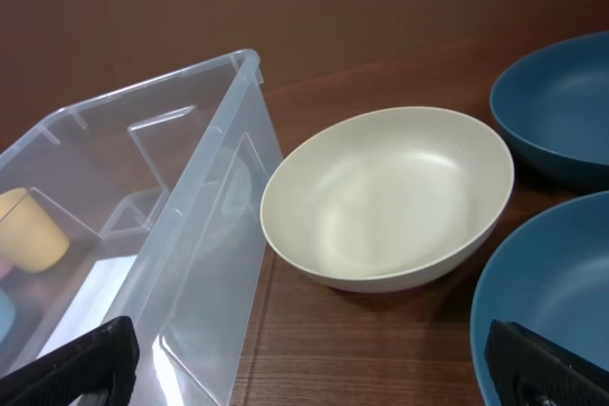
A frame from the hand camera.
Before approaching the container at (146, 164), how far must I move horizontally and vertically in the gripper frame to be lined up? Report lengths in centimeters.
It's 21.6 centimeters left and 7.1 centimeters down.
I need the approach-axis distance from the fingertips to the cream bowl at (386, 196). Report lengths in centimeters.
That'd be 24.2 centimeters.
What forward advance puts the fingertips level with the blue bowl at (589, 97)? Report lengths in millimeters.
285 millimeters more.
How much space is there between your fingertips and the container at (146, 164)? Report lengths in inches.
16.4 inches away.
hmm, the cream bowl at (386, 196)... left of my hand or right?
Right, as far as I can tell.
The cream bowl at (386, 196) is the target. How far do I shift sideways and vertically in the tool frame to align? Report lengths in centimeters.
It's 5.9 centimeters right and 6.7 centimeters down.
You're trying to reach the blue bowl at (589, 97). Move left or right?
Hmm, right.
